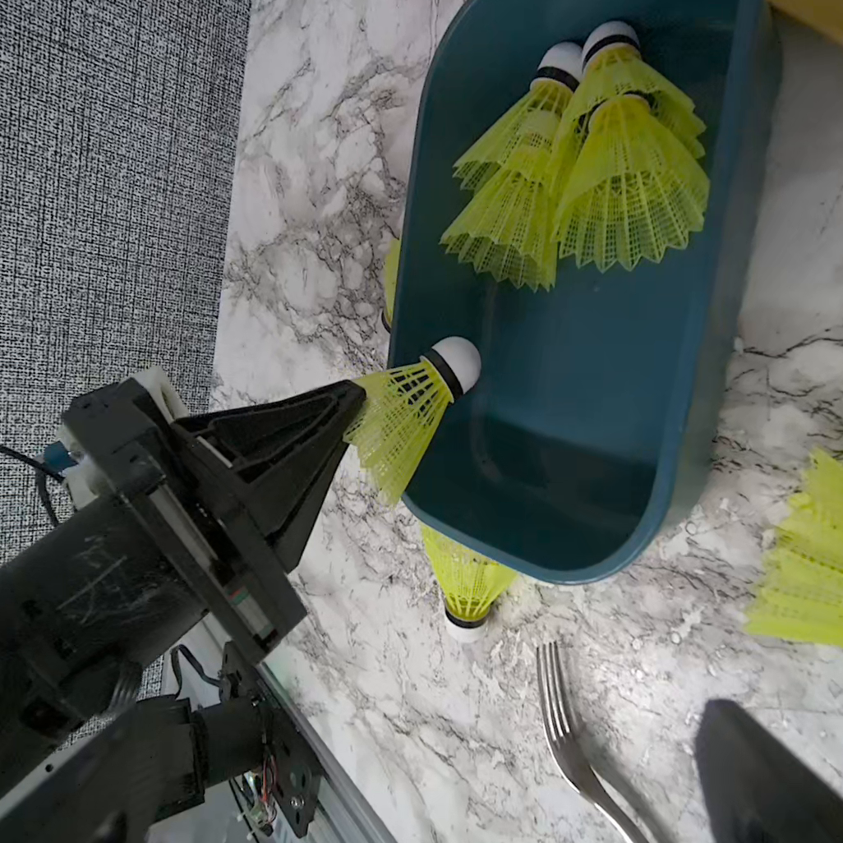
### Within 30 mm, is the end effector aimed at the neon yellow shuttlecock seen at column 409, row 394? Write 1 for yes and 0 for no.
1

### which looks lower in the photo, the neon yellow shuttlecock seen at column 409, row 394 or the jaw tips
the jaw tips

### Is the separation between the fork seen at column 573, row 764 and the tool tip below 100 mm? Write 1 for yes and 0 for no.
0

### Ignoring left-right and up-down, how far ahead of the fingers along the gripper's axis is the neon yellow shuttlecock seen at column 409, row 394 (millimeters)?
around 170 mm

